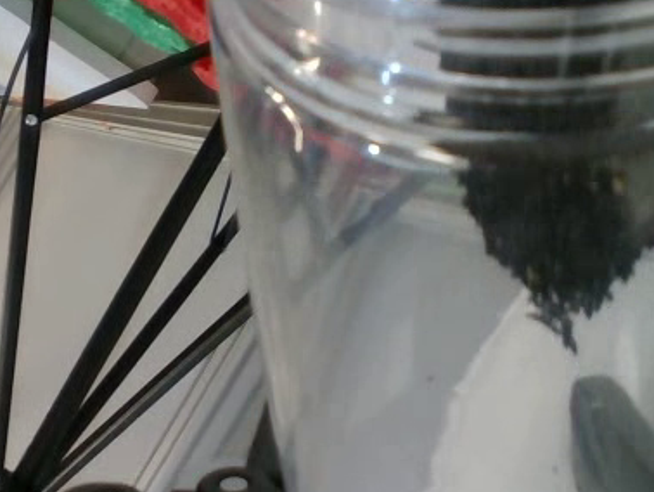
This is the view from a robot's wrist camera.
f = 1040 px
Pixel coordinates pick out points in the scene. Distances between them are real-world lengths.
The segment joining the spot at (146, 156) and the spot at (156, 12) has a length of 2.6 feet.
Taking the spot at (156, 12) as the reference, the spot at (153, 163) is farther away by 2.4 feet.
Measured from the camera, the spot at (139, 125) is 5.5 feet away.
In the real scene, the spot at (26, 411) and the spot at (26, 475) are separated by 3.2 feet, point to point.
With the spot at (199, 397) set to zero depth, the spot at (26, 411) sits at 2.1 feet.
